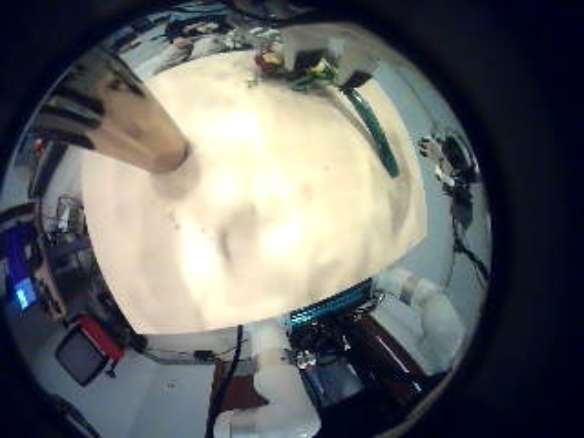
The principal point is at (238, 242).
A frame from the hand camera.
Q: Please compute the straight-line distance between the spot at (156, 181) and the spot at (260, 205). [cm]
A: 21.9 centimeters.
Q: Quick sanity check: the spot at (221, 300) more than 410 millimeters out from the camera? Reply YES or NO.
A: NO.
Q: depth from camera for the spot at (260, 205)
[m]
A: 0.255 meters.
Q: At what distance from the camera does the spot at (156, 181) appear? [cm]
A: 23.9 centimeters.
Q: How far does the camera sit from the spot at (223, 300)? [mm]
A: 298 millimeters.
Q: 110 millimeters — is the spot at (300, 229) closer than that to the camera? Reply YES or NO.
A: NO.
